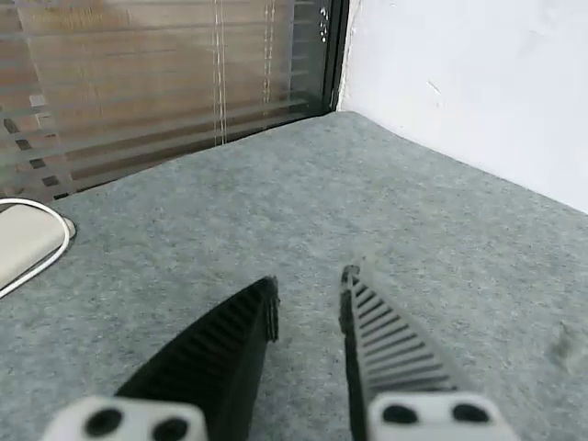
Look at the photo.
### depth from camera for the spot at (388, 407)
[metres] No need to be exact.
Its depth is about 0.08 metres.

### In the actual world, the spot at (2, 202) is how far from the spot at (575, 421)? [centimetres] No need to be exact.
Roughly 46 centimetres in a straight line.

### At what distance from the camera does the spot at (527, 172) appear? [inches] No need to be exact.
Maybe 18 inches.

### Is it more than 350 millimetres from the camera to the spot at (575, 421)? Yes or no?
no

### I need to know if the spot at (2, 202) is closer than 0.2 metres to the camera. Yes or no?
no

